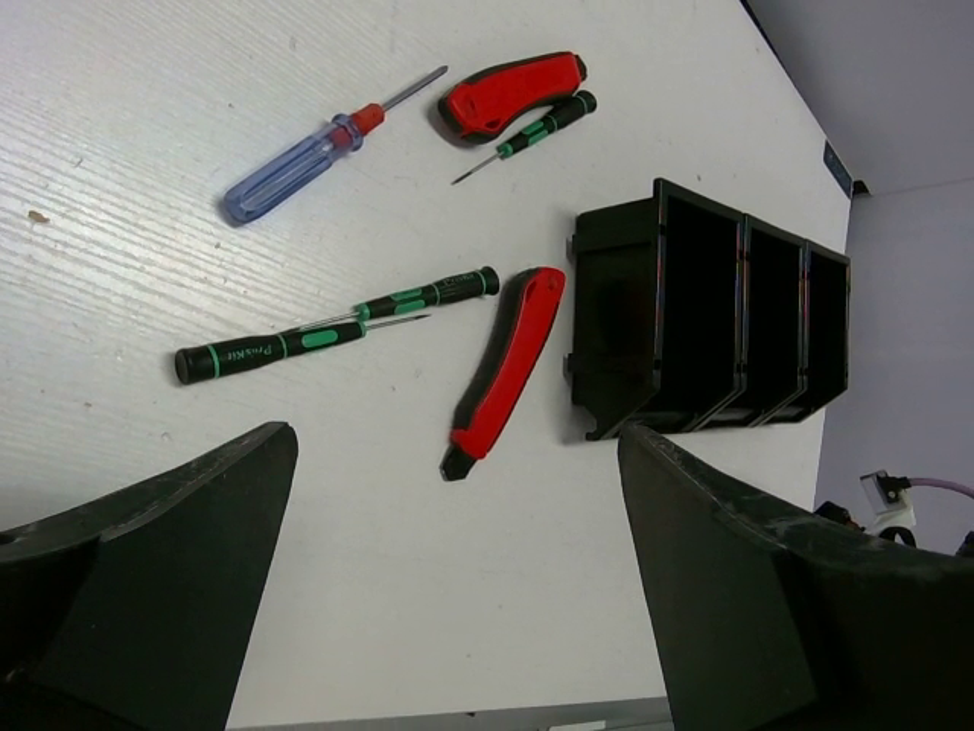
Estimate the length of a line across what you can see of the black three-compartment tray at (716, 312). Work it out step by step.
True size ≈ 18.2 cm
Edges: (705, 427), (710, 200)
Size in pixels = √((710 − 705)² + (427 − 200)²) = 227 px
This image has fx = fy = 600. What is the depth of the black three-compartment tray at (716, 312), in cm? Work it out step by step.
Distance from the camera = focal length × true size / size in pixels = 600 × 18.2 / 227 = 48.1 cm
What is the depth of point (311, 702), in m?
0.32
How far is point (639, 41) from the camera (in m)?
0.51
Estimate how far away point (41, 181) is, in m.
0.24
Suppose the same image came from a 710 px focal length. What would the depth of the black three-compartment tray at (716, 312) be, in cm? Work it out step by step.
Distance from the camera = focal length × true size / size in pixels = 710 × 18.2 / 227 = 56.9 cm
